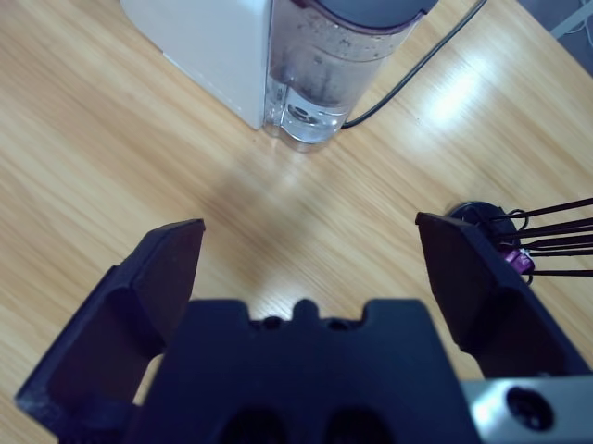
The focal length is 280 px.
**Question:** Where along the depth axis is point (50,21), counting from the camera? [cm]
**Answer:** 26.6 cm

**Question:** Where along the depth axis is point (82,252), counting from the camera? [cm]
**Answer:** 25.0 cm

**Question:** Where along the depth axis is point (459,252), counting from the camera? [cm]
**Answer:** 8.9 cm

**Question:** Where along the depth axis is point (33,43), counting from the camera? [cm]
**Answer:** 26.1 cm

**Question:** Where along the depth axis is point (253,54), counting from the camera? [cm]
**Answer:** 18.7 cm

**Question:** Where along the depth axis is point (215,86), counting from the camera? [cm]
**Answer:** 26.5 cm

